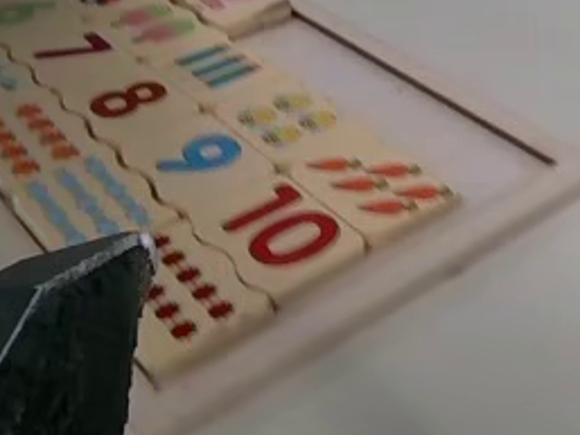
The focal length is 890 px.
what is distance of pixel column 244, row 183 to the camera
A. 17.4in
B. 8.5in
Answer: B.
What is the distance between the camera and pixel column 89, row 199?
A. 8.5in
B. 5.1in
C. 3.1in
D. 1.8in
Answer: A.
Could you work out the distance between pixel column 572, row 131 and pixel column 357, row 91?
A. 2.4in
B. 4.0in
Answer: A.
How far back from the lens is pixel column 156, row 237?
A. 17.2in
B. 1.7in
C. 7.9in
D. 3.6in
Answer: C.
